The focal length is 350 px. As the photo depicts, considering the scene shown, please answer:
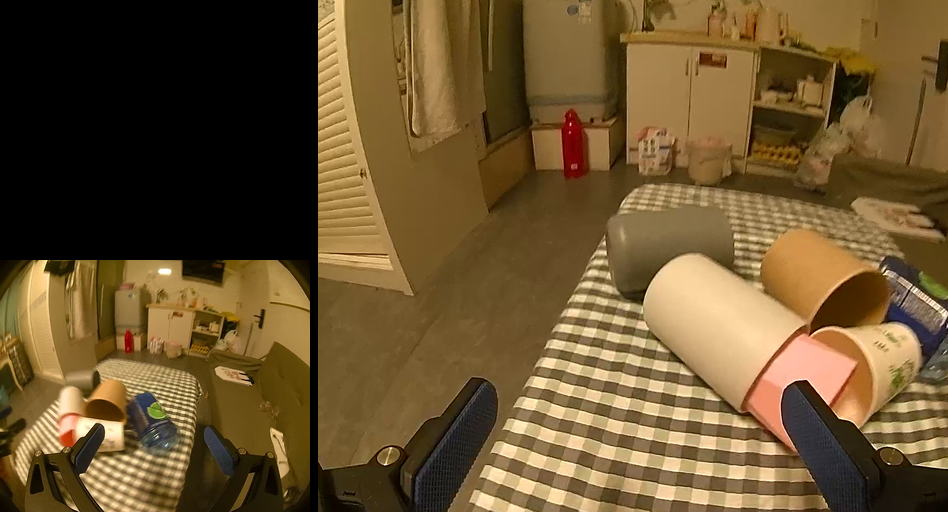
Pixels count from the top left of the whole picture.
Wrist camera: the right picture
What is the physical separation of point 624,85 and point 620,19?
46.7cm

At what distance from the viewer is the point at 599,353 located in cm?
25.4

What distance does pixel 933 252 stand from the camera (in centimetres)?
74.3

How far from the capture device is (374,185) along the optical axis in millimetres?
839

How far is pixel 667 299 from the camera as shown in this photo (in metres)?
0.228

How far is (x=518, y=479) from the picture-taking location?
0.168m

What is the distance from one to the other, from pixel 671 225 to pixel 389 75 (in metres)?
1.108

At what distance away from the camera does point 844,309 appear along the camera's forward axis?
0.246m

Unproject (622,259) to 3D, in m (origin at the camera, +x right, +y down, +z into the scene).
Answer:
(-0.008, 0.003, 0.281)

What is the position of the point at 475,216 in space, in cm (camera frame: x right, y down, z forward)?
(-70.9, -18.5, 145.6)

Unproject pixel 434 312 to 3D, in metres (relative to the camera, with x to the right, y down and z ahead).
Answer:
(-0.651, 0.175, 1.004)

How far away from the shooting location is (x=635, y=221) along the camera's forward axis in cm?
28.9

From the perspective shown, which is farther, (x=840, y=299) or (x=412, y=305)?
(x=412, y=305)

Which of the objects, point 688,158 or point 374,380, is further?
point 688,158

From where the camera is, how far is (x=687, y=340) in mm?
213

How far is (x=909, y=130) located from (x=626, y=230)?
1858mm

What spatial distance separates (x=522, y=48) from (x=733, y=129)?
1306mm

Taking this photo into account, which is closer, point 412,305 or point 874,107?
point 412,305

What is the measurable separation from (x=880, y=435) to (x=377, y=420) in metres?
1.016

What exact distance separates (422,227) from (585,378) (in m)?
1.155

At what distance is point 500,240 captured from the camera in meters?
1.357

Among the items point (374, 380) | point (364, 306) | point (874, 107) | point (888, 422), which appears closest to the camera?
point (888, 422)

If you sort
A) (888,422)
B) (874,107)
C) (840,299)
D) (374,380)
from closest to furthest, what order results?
(888,422)
(840,299)
(374,380)
(874,107)
